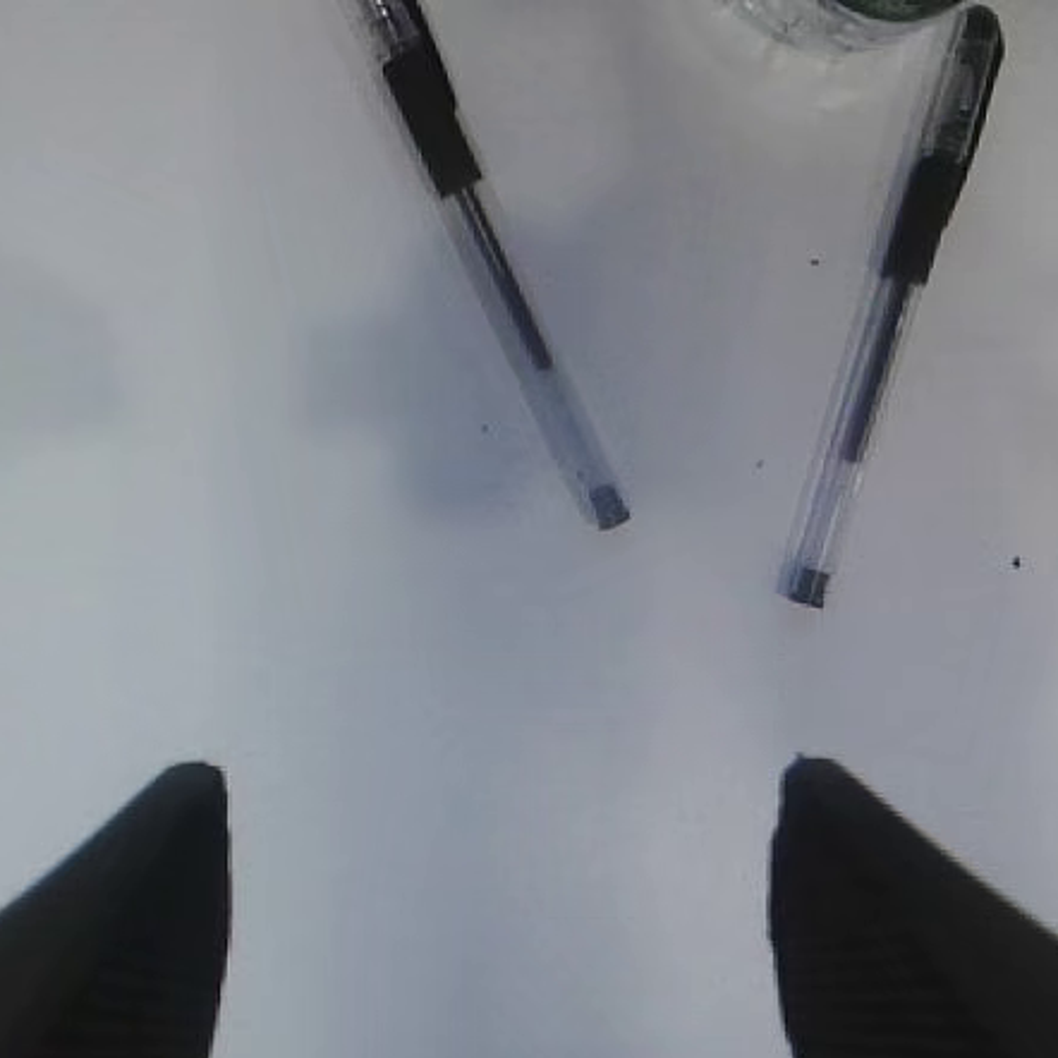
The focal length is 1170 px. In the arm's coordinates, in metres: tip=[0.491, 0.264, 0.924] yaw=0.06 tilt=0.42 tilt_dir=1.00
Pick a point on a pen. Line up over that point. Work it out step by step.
Pen: at (963, 94)
Spot straight below the gripper: (328, 653)
Error right in the image ≈ 0.155 m
Error up in the image ≈ 0.134 m
Image right, in the arm's axes = (cos(yaw), sin(yaw)) = (cos(0.06), sin(0.06)) = (0.998, 0.060)
Image up, in the arm's axes = (-sin(yaw), cos(yaw)) = (-0.060, 0.998)
Move = error right · image right + error up · image up = 0.155 · (0.998, 0.060) + 0.134 · (-0.060, 0.998) = (0.147, 0.143) m
New position = tip + move = (0.491, 0.264) + (0.147, 0.143) = (0.638, 0.407) m
Length of the move = √(0.147² + 0.143²) = 0.205 m
Lined up before the move (within 0.02 m)? 0.205 ≥ 0.02, so no
